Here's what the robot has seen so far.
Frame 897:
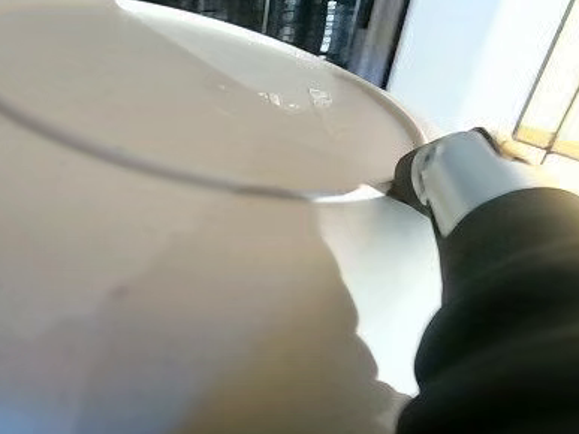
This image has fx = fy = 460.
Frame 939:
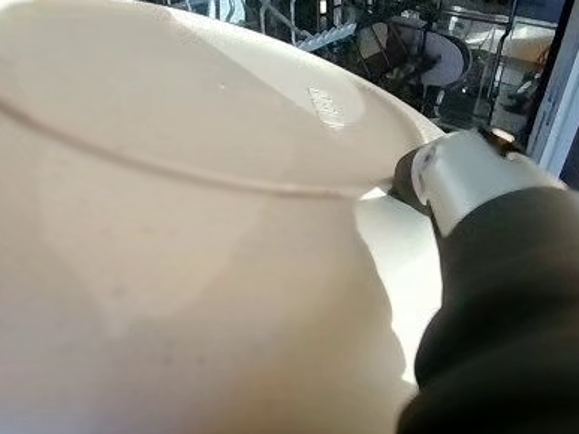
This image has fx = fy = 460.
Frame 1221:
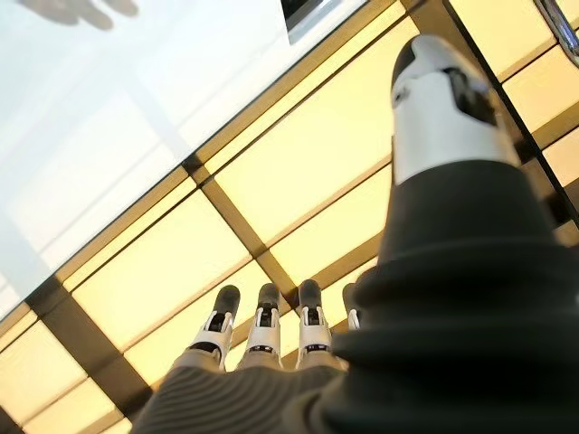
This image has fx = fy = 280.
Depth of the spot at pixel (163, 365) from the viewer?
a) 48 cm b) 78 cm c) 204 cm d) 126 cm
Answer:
b
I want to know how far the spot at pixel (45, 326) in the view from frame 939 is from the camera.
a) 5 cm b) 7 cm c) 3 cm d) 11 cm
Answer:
b
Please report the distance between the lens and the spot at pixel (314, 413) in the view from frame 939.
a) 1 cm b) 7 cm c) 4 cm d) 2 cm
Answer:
b
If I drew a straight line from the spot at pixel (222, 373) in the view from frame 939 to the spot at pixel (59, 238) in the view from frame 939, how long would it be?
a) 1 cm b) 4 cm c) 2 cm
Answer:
b
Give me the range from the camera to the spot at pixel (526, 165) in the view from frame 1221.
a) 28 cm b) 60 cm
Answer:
b
